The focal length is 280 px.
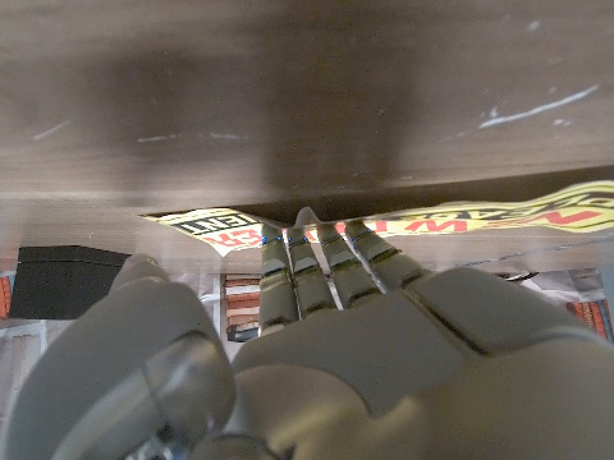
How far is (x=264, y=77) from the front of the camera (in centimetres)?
4.5

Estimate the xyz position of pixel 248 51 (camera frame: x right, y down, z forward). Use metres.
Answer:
(-0.008, -0.023, 0.040)

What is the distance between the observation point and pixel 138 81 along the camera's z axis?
0.04m

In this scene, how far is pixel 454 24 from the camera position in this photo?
3.8 cm

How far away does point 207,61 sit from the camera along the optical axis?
42mm

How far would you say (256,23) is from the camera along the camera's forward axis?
36 millimetres

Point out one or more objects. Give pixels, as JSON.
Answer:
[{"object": "sticker", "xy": [594, 206]}, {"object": "block", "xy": [70, 281]}]

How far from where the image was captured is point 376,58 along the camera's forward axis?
0.04 metres

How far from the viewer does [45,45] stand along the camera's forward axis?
0.119 feet

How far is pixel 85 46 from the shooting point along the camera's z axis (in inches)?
1.46
